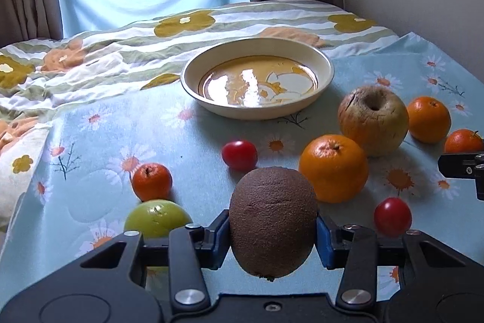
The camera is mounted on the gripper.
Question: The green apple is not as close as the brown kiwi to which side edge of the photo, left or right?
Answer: right

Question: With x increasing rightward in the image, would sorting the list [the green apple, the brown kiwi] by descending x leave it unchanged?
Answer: no

